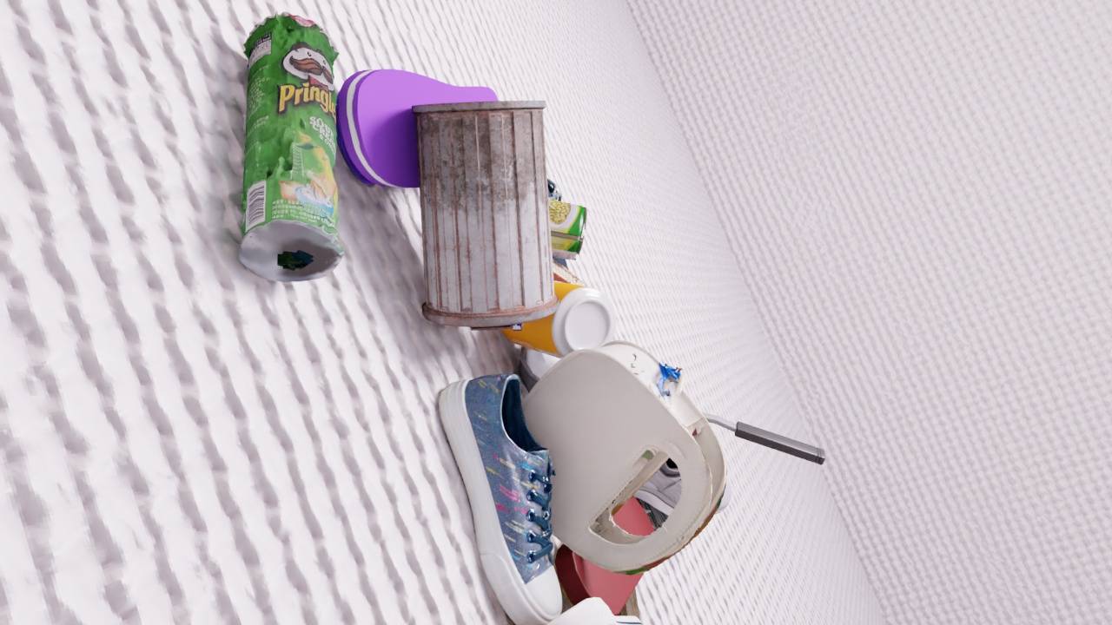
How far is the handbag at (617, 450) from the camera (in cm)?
76.2
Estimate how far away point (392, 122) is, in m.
0.758
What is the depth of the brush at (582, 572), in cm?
84.4
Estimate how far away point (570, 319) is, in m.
0.819
